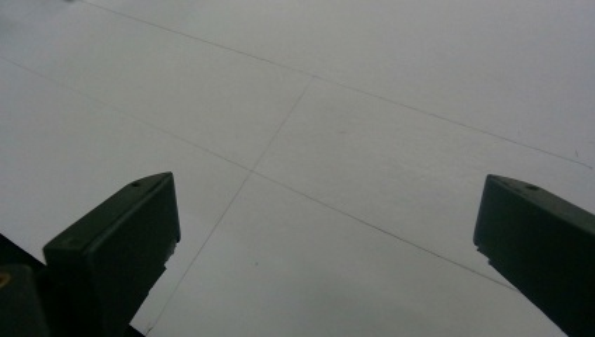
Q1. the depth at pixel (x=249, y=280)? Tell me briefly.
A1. Around 172 millimetres.

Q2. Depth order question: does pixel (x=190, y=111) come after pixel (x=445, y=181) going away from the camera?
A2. yes

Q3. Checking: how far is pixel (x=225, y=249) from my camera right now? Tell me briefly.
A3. About 181 millimetres from the camera.

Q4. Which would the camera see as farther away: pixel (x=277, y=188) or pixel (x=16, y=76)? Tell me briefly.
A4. Pixel (x=16, y=76), I'd say.

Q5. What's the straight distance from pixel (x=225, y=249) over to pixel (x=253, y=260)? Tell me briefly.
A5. I'd say 19 millimetres.

